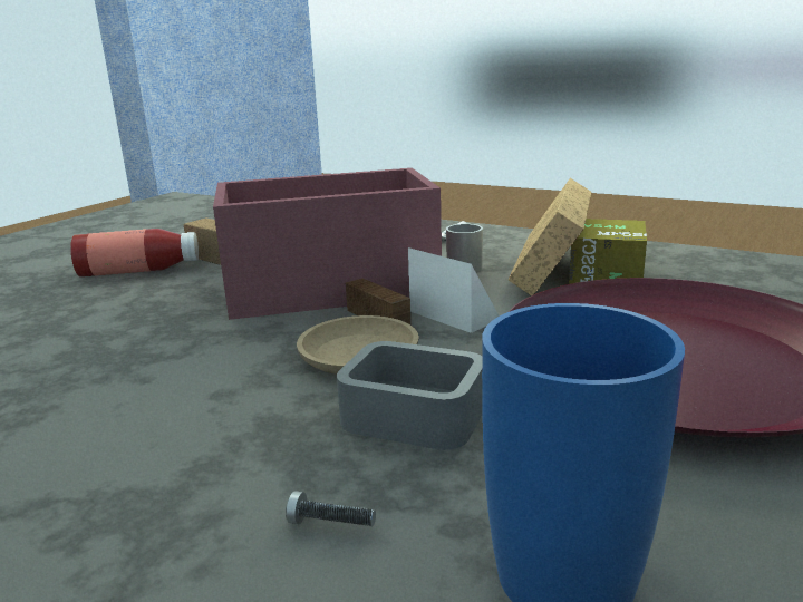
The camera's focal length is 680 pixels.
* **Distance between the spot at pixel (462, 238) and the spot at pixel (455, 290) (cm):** 13.2
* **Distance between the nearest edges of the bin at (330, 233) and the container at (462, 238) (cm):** 2.4
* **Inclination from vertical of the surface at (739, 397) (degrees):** 90
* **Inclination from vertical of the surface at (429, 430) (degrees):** 0
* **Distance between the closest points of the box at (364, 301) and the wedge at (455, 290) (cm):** 2.2
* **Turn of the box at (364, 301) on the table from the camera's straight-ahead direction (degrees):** 37
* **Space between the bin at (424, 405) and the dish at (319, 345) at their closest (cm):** 0.6
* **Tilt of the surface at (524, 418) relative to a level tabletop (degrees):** 89
